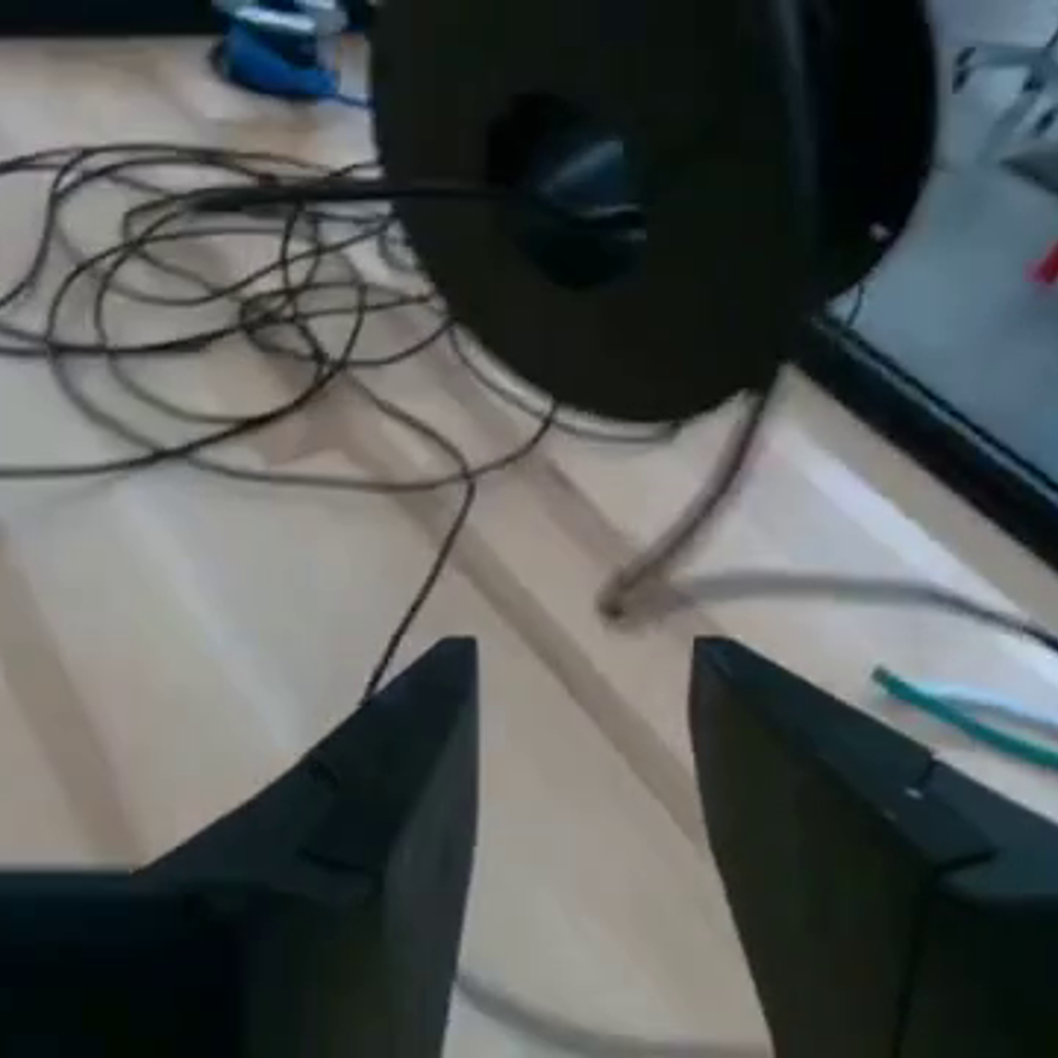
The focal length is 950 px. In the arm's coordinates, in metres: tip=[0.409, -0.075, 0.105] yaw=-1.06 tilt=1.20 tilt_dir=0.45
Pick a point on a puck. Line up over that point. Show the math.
Puck: pixel (639, 177)
Spot straight below the gripper: (452, 1046)
Error right in the image: about -0.003 m
Error up in the image: about 0.040 m
Image right, in the arm's axes = (cos(yaw), sin(yaw)) = (cos(-1.06), sin(-1.06)) = (0.489, -0.872)
Image up, in the arm's axes = (-sin(yaw), cos(yaw)) = (0.872, 0.489)
Move = error right * image right + error up * image up = -0.003 * (0.489, -0.872) + 0.040 * (0.872, 0.489) = (0.033, 0.022) m
Target = tip + move = (0.409, -0.075) + (0.033, 0.022) = (0.442, -0.053) m
Distance to move = sqrt(0.033^2 + 0.022^2) = 0.040 m
Lined up before the move (within 0.02 m)? 0.040 >= 0.02, so no
